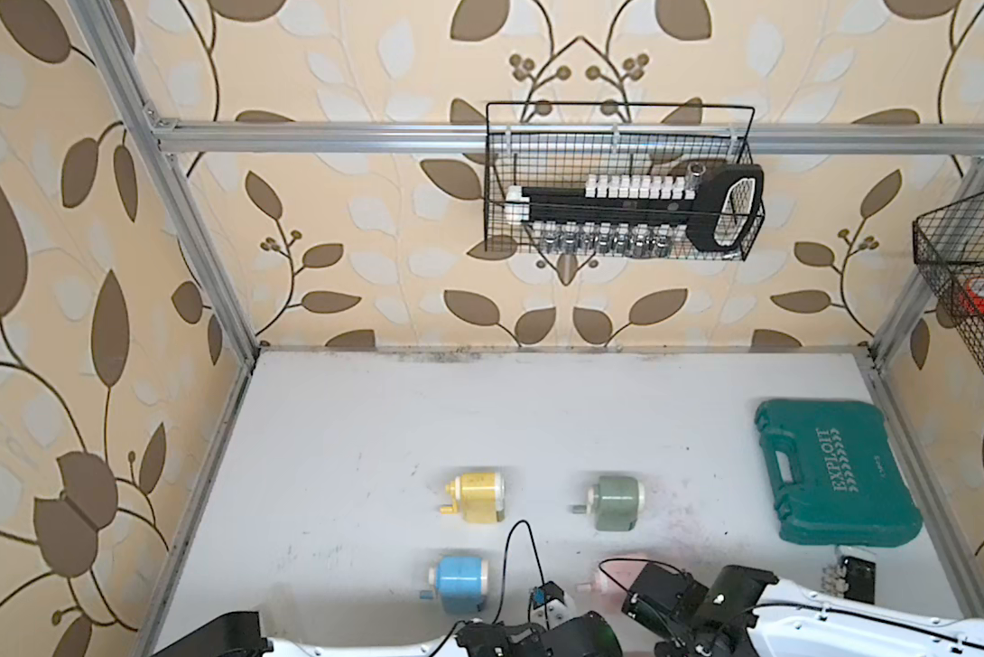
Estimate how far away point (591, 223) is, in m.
0.868
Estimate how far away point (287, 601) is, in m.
0.923
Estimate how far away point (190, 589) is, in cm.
95.5
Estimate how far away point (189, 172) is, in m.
0.999
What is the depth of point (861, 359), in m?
1.242
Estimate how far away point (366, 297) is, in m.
1.175
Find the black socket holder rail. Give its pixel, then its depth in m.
(719, 202), 0.847 m
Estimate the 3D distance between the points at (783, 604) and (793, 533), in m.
0.410
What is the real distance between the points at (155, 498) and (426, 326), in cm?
52.6
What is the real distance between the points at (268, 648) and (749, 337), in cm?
103.0
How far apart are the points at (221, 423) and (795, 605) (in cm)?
100.1
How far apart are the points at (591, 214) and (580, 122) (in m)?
0.178
